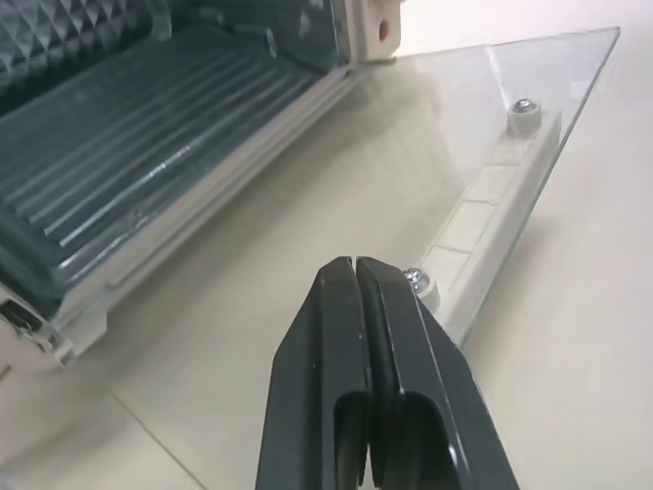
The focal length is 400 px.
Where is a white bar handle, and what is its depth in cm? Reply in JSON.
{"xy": [500, 195], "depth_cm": 15.3}
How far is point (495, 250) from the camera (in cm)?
14.3
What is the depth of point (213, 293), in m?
0.20
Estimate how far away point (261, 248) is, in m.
0.21
